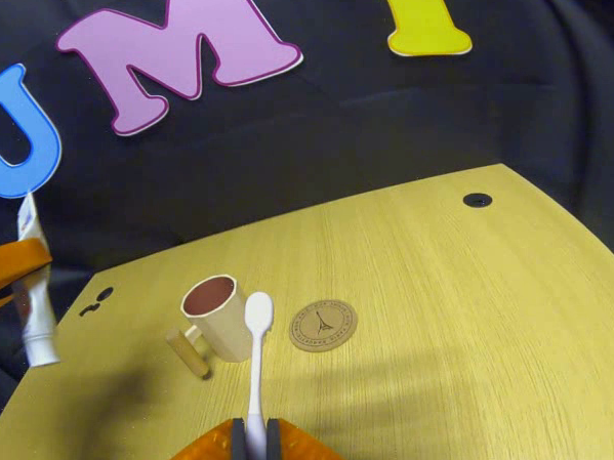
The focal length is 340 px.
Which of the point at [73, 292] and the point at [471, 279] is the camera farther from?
The point at [73, 292] is the farther one.
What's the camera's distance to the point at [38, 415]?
Depth: 37.0 centimeters.
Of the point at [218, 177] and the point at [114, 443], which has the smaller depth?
The point at [114, 443], it seems.
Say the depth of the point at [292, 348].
Around 38.8 centimeters.
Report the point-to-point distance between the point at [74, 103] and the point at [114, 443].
64.8 centimeters or so.
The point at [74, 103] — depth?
It's about 45.2 centimeters away.
